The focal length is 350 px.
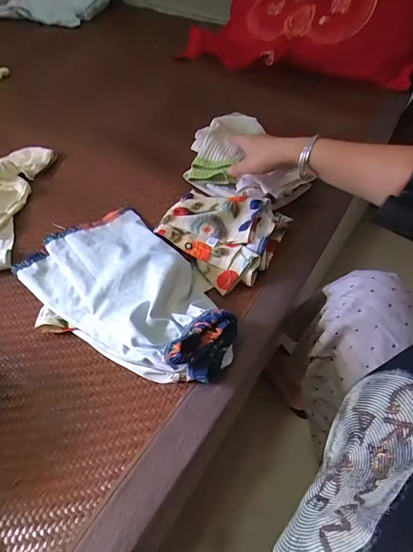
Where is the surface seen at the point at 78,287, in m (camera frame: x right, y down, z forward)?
(-0.183, 0.016, 0.504)

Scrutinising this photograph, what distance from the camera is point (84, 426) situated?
1.340 ft

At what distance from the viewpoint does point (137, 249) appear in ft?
1.742

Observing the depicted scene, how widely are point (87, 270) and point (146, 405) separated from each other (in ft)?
0.735

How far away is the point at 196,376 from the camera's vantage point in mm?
391

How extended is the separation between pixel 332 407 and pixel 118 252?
38.8cm

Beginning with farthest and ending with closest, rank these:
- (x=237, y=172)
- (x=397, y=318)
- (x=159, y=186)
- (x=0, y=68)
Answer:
1. (x=0, y=68)
2. (x=159, y=186)
3. (x=237, y=172)
4. (x=397, y=318)

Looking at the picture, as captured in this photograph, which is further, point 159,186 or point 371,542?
point 159,186

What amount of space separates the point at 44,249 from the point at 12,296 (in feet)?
0.297

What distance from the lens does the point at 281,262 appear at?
22.60 inches

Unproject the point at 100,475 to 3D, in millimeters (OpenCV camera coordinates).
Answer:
(-109, 204, 362)

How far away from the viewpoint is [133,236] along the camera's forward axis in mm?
579

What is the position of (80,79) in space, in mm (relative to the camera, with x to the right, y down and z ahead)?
(-357, -554, 998)

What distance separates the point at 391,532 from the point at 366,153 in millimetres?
398

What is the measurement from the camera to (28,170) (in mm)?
720

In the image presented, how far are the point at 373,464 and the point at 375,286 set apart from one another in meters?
0.260

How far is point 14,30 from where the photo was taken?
1.171 m

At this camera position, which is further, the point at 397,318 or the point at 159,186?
the point at 159,186

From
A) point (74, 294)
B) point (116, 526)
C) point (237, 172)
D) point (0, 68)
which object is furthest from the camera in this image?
point (0, 68)

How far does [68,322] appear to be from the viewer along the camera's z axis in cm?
48.1

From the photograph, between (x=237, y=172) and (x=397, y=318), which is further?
(x=237, y=172)

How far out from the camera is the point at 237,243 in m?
0.545

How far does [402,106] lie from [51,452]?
3.512 feet
